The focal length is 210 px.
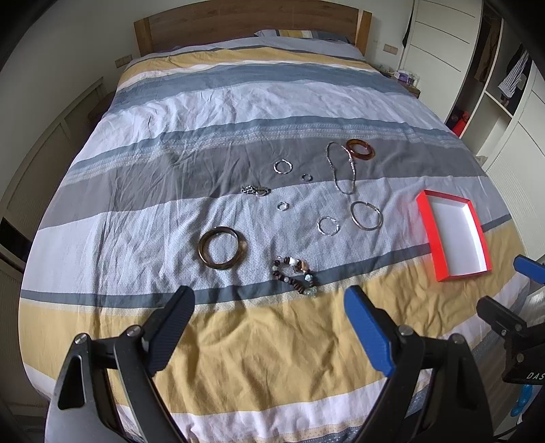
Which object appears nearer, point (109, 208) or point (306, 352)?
point (306, 352)

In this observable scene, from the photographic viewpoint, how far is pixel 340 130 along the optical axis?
526 millimetres

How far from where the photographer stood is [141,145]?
0.486 metres

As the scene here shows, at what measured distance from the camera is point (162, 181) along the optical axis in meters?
0.408

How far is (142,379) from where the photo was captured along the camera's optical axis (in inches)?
1.84

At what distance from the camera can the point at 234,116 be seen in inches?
21.66

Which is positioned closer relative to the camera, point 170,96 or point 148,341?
point 148,341

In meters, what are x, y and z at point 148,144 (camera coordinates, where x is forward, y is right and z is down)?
(0.484, -0.341, -0.240)

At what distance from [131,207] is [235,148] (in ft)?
0.900

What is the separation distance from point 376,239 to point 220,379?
13.81 inches

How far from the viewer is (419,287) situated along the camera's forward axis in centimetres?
30.5

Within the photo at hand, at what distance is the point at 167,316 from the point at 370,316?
9.6cm

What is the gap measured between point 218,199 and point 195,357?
28.3 cm

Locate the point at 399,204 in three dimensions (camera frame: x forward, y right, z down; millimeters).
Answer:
(400, 288, -55)

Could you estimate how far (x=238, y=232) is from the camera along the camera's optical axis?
1.163 ft

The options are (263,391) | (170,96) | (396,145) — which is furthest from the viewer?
(170,96)

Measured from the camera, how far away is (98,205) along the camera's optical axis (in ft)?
1.221

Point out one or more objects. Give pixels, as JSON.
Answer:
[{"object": "brown bangle", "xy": [222, 247]}]
